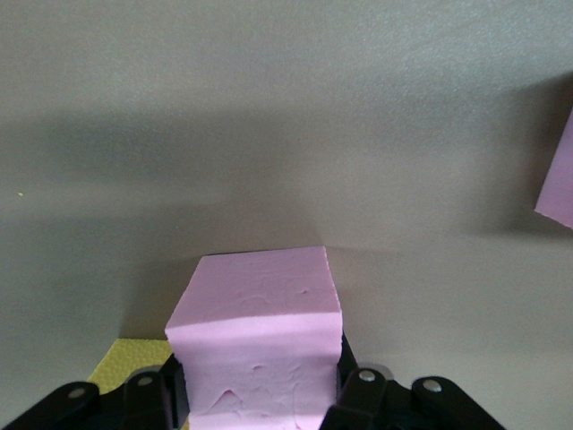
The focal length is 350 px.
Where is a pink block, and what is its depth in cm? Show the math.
Position in the image: (253, 331)
Endpoints: (168, 338), (340, 338)
Apparent size = 340 - 168 = 172 px
Real size: about 5.9 cm
Depth = focal length * real size / apparent size = 350 * 5.9 / 172 = 12.0 cm
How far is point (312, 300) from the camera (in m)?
0.123
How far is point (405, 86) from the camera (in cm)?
14.6
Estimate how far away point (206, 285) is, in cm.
14.3
